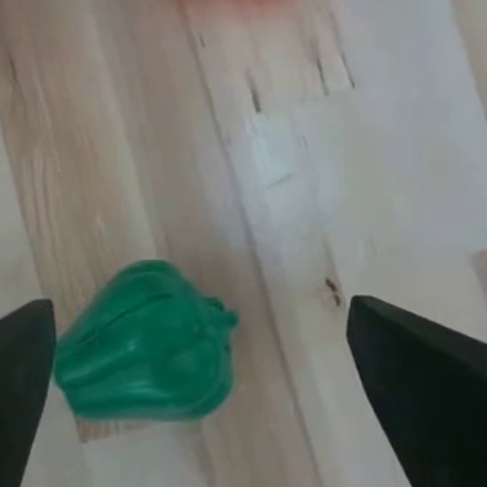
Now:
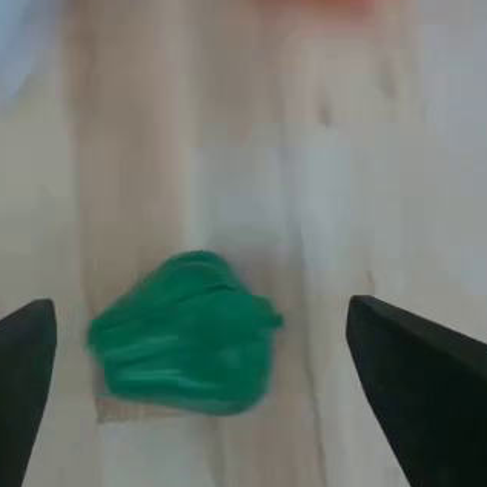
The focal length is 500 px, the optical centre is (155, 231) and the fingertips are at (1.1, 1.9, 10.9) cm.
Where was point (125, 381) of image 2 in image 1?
[86, 401]
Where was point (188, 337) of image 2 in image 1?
[138, 349]
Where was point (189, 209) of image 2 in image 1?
[135, 221]
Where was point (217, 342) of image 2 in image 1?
[170, 348]
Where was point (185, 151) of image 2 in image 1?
[122, 163]
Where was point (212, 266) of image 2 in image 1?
[157, 274]
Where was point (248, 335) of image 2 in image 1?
[198, 337]
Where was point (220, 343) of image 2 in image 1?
[173, 349]
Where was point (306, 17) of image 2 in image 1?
[225, 7]
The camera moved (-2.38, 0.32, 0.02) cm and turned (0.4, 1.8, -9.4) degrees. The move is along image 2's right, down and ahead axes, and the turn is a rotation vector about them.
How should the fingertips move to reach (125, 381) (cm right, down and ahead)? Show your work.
Same point in image 1: (86, 401)
Lens distortion: small
With the camera's turn undone = (86, 401) rotated by (-0.4, -1.8, 9.4) degrees = (42, 391)
Parallax in x = 42 - 125 = -83 px
Pixels from centre = 42 - 155 = -113 px
Depth = (focal length * move right - pixels from centre * move ahead) / parallax = (500 * (-2.38) - (-113) * 0.02) / (-83) = (-1190 - (-2.26)) / (-83) = -1187.74 / (-83) = 14.3 cm
Right of the camera = (x - centre x) * depth / focal length = (125 - 155) * 14.3 / 500 = -0.9 cm
Down from the camera = (y - centre y) * depth / focal length = (381 - 231) * 14.3 / 500 = 4.3 cm
Offset = (right, down, depth) - fingertips = (-0.9, 4.3, 14.3) - (1.1, 1.9, 10.9) = (-2.0, 2.4, 3.4) cm
Between the fingers? no
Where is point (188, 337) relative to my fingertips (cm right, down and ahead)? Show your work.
Same point in image 1: (138, 349)
Lens distortion: small
With the camera's turn undone = (138, 349) rotated by (-0.4, -1.8, 9.4) degrees = (103, 347)
Parallax in x = 103 - 188 = -85 px
Pixels from centre = 103 - 155 = -52 px
Depth = (focal length * move right - pixels from centre * move ahead) / parallax = (500 * (-2.38) - (-52) * 0.02) / (-85) = (-1190 - (-1.04)) / (-85) = -1188.96 / (-85) = 14.0 cm
Right of the camera = (x - centre x) * depth / focal length = (188 - 155) * 14.0 / 500 = 0.9 cm
Down from the camera = (y - centre y) * depth / focal length = (337 - 231) * 14.0 / 500 = 3.0 cm
Offset = (right, down, depth) - fingertips = (0.9, 3.0, 14.0) - (1.1, 1.9, 10.9) = (-0.2, 1.1, 3.1) cm
Between the fingers? no
